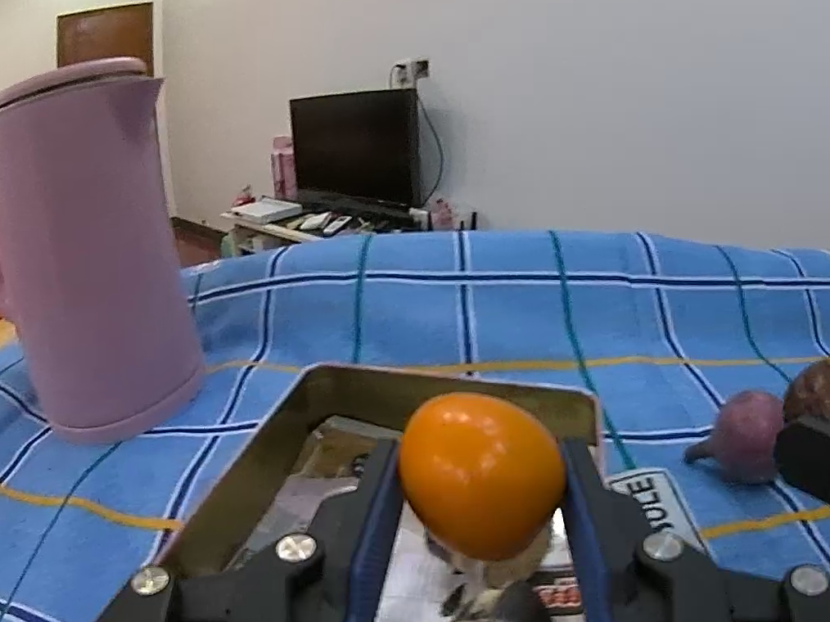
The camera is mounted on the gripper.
<question>If the robot picked up the large orange at <483, 478>, which horizontal direction would it need to carry it to reach the blue checked cloth at <656, 331>?</question>
<answer>right</answer>
<question>Does the large orange at <483, 478> measure narrower than 70 millimeters?</question>
<answer>yep</answer>
<question>Picture-wise, does getting the large orange at <483, 478> to the blue checked cloth at <656, 331> require moving it down or up?</question>
<answer>up</answer>
<question>The blue checked cloth at <656, 331> is where the large orange at <483, 478> needs to go. Does it have to move closer to the camera or farther from the camera?</question>
<answer>farther</answer>
